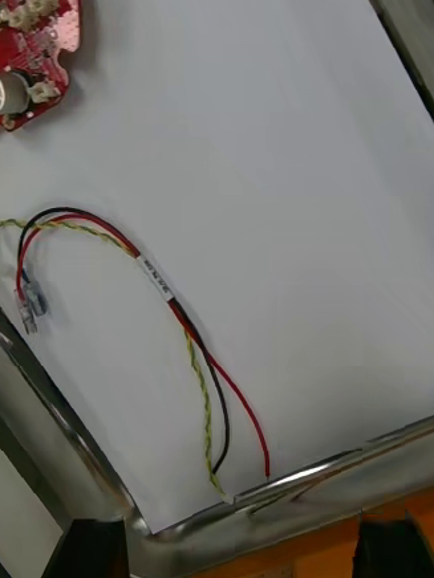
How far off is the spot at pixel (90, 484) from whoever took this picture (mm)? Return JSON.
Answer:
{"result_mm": 266}
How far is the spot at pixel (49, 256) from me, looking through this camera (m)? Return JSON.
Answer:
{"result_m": 0.245}
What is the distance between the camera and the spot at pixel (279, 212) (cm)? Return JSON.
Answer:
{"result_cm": 21.4}
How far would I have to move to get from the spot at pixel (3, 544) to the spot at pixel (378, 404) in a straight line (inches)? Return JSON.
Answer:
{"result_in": 9.5}
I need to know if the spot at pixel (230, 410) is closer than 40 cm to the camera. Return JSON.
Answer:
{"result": true}
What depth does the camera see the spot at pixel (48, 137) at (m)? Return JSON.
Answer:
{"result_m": 0.226}
